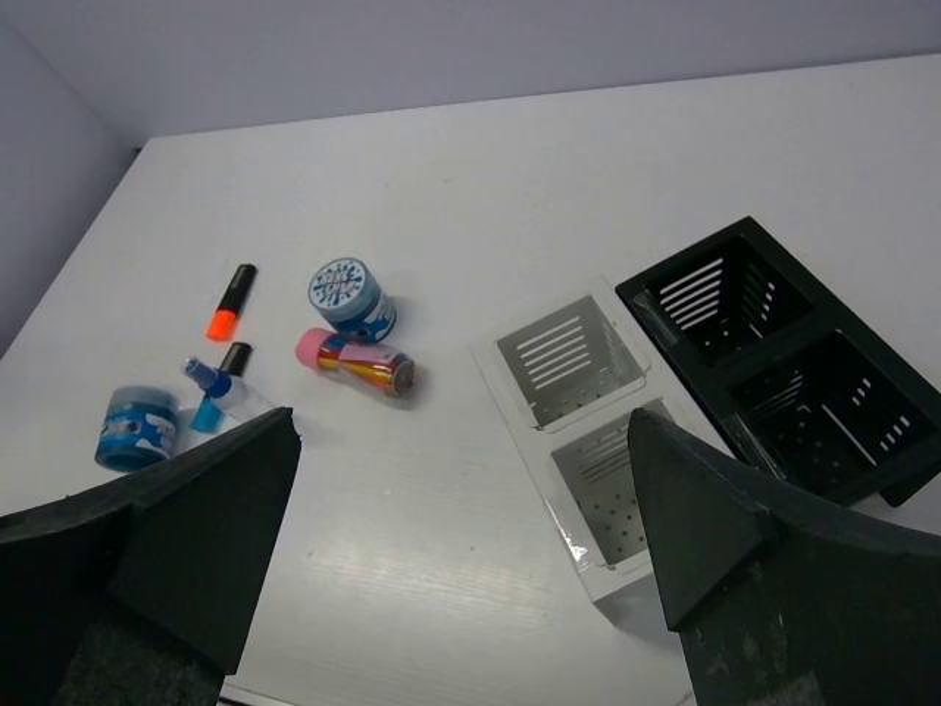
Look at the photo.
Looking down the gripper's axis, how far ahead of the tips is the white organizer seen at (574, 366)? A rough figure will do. about 20 centimetres
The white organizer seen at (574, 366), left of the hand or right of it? right
